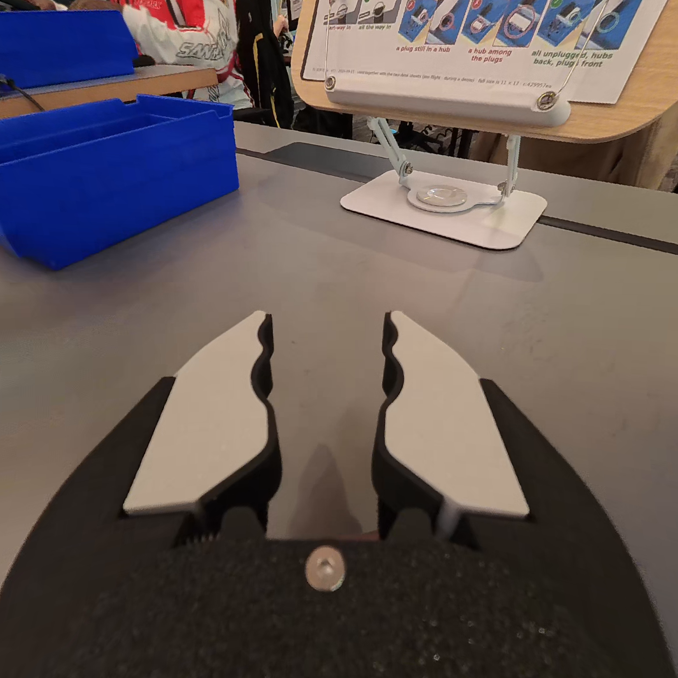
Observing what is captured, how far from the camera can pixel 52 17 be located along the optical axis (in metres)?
0.593

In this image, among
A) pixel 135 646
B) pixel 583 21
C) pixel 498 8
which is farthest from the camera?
pixel 498 8

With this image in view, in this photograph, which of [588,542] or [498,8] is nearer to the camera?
[588,542]

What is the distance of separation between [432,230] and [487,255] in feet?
0.221

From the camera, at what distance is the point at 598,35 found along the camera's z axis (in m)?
0.235

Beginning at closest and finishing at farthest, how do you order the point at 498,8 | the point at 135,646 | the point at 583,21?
the point at 135,646 → the point at 583,21 → the point at 498,8

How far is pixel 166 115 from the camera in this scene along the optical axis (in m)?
0.492

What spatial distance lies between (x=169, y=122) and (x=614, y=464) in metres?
0.487

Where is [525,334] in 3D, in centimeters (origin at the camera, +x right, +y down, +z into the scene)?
(14.3, -0.4, 26.0)

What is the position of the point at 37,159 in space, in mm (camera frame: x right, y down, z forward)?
(-262, -156, 279)

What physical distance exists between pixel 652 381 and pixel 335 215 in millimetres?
339

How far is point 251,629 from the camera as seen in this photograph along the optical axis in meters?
0.043

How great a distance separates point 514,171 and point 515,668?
0.426 meters

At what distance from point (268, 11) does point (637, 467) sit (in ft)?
5.355

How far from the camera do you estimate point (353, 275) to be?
1.057 ft

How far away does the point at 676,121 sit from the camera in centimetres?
103.7

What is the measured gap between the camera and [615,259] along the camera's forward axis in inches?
13.11

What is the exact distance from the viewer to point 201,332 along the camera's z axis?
266mm

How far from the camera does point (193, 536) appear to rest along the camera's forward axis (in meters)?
0.062

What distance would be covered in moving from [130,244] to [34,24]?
58.9cm

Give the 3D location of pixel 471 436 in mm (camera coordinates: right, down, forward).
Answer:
(30, 22, 76)

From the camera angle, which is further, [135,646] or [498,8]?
[498,8]
